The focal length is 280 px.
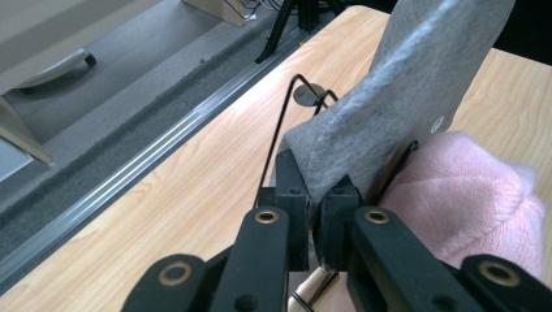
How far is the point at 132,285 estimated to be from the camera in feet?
1.003

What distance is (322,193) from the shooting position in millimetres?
85

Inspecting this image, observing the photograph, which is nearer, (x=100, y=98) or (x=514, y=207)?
(x=514, y=207)

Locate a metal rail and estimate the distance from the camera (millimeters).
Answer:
(130, 176), 1099 millimeters

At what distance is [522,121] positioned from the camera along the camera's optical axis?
362mm

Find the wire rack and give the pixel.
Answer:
(281, 111)

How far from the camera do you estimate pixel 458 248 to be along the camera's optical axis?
0.122 meters

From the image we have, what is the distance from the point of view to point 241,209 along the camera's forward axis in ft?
1.113

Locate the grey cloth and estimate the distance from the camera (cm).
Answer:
(391, 111), 9.2 cm

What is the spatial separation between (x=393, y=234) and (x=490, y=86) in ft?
1.479

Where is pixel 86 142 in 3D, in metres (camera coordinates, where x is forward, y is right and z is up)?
(1.214, -0.822, 0.059)

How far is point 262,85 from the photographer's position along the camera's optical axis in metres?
0.452

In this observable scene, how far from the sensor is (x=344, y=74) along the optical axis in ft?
1.460

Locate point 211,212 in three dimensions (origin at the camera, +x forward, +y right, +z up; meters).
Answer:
(0.341, -0.078, -0.068)

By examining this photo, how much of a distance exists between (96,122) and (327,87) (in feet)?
4.006

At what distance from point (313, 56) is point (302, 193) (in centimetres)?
43.8

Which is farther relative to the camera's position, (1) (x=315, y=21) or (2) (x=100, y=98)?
(1) (x=315, y=21)

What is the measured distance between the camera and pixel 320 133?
0.085m

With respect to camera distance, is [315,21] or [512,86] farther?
[315,21]

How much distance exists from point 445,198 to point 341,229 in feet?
0.265

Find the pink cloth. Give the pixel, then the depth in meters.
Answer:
[481, 195], 0.119 meters
